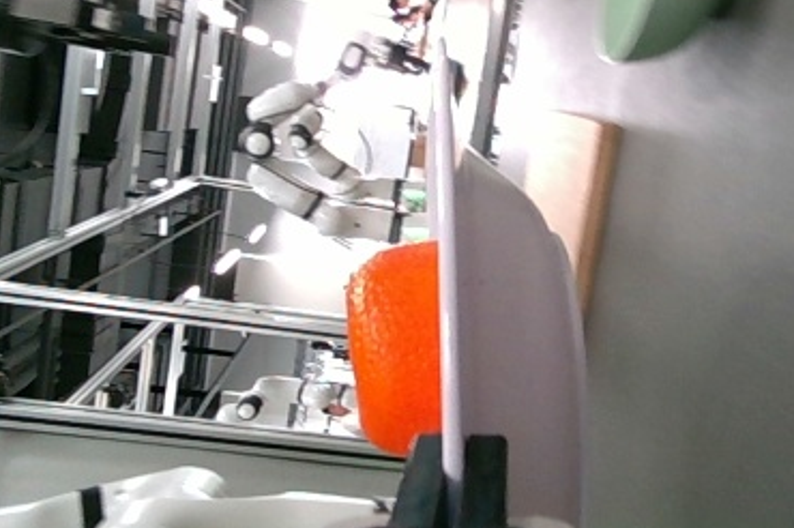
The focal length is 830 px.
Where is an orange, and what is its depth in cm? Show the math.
Location: (395, 340)
Opposite edges: (391, 248), (396, 454)
Size in the image = sqrt((396 - 391)^2 + (454 - 248)^2) = 206 px
Physical size ≈ 5.6 cm
Depth = focal length * physical size / size in the image = 830 * 5.6 / 206 = 22.6 cm
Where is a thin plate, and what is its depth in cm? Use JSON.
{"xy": [516, 297], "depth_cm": 18.2}
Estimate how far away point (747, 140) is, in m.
0.44
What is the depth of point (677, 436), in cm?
47.5
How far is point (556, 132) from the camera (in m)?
0.88
